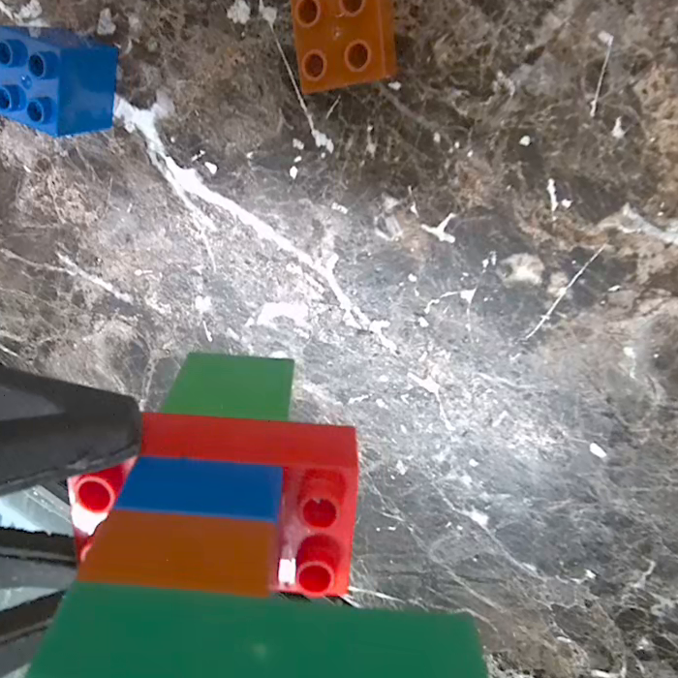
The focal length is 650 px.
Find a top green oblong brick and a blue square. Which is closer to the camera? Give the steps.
Top green oblong brick: pixel (223, 386), depth ≈ 17.1 cm
Blue square: pixel (171, 483), depth ≈ 12.8 cm
Comparison: 12.8 < 17.1
Closer to the camera: blue square
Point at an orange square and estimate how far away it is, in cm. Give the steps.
Pixel: (346, 7)
Endpoints: (293, 38), (392, 24)
Apparent span = √((392 − 293)² + (38 − 24)²) = 100 px
True span ≈ 3.5 cm
Depth = focal length × true span / apparent span = 650 × 3.5 / 100 = 22.8 cm
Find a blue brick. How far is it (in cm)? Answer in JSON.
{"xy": [55, 72], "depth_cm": 25.6}
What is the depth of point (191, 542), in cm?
11.2
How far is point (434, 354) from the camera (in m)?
0.281
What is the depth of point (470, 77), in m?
0.235
